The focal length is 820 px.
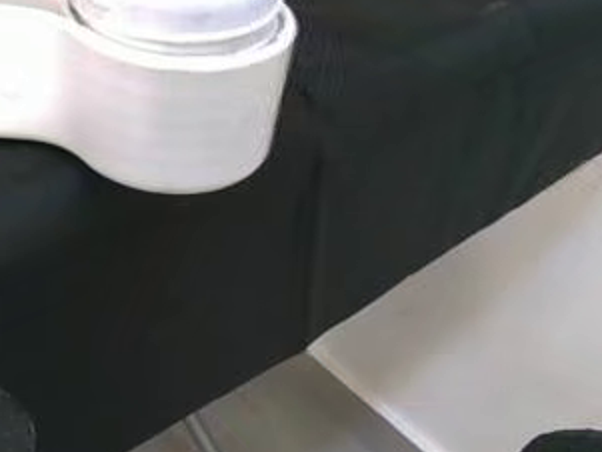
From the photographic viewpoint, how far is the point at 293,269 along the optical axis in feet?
1.130

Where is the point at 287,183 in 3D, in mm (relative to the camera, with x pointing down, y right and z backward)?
(-15, -5, -308)

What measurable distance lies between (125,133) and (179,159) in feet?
0.059

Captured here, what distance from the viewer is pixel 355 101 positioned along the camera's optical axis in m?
0.314

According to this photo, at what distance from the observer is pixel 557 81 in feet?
1.439

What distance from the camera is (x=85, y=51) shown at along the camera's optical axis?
226 millimetres

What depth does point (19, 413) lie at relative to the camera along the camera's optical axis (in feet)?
0.313

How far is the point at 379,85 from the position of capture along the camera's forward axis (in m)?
0.322

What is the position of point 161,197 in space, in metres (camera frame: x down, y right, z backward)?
(-0.009, -0.045, -0.262)

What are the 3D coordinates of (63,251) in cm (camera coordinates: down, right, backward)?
(0.8, -7.2, -24.4)

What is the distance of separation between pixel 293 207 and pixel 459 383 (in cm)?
58.9

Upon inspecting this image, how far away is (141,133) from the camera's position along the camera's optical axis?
0.237 meters

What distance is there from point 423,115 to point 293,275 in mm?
86

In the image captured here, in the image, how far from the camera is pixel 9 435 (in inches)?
3.47

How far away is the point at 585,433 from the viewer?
9.7cm

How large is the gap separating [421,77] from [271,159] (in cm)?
8.3

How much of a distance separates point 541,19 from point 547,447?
0.332 m

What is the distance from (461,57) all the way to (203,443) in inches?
24.81
